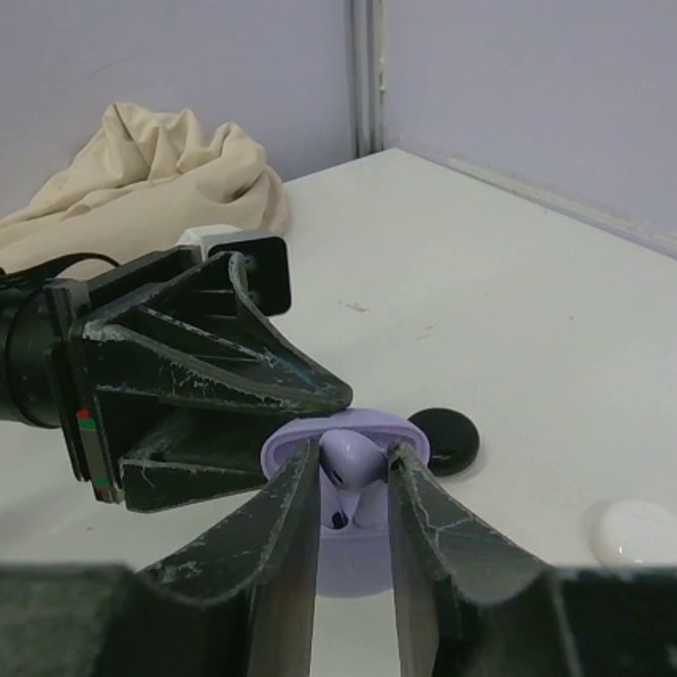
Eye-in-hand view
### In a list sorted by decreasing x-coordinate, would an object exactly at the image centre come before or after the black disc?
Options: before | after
after

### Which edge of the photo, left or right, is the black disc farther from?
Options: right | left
left

